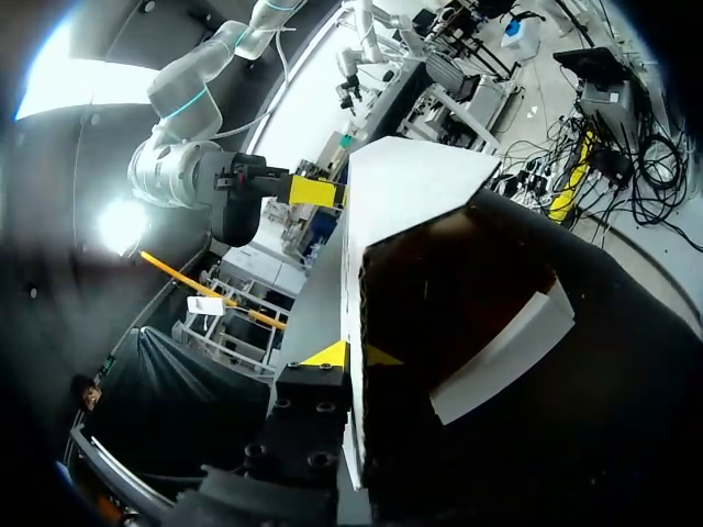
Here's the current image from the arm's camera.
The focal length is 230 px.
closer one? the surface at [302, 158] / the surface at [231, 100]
the surface at [231, 100]
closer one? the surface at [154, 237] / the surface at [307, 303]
the surface at [307, 303]
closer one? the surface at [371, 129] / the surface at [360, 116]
the surface at [371, 129]
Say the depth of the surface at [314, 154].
4.44 meters
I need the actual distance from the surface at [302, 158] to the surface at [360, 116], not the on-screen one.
1.49 meters
